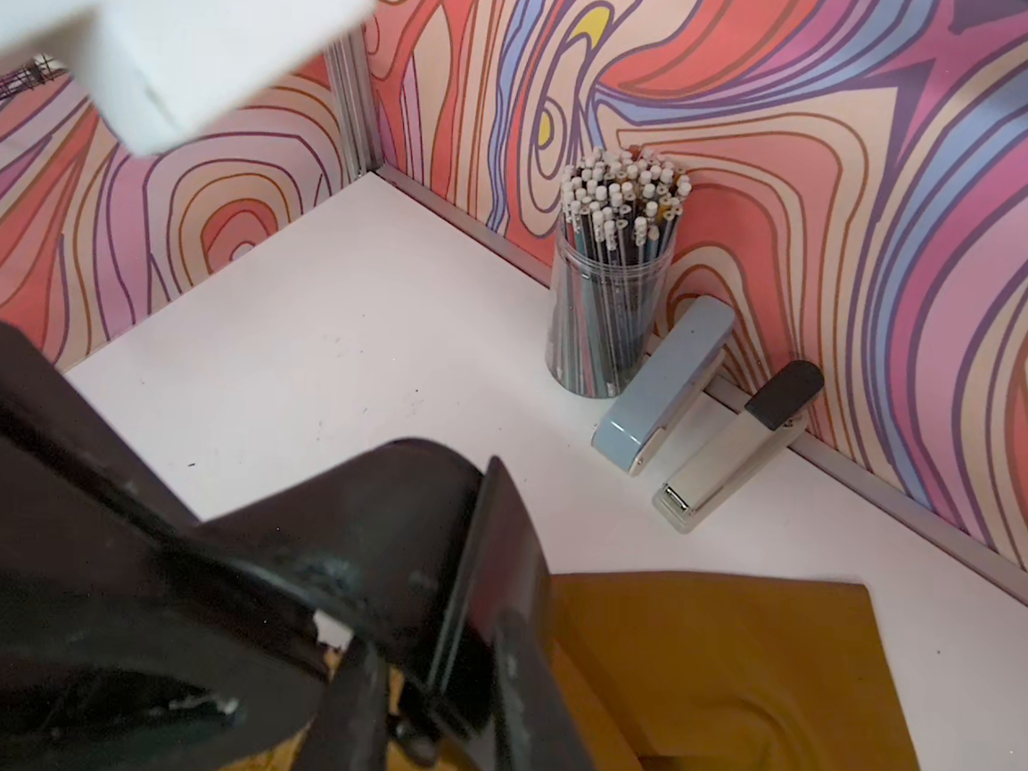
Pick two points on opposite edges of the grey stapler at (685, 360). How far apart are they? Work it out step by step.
Real span ≈ 15.3 cm
Edge pixels: (609, 459), (727, 306)
Span in the image = √((727 - 609)² + (459 - 306)²) = 193 px
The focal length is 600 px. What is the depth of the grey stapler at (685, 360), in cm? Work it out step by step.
Depth = focal length · real span / span in the image = 600 · 15.3 / 193 = 47.6 cm
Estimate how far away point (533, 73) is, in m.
0.527
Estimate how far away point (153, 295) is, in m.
0.669
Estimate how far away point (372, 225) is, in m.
0.684
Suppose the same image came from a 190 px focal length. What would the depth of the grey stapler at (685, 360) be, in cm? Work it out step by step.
Depth = focal length · real span / span in the image = 190 · 15.3 / 193 = 15.1 cm
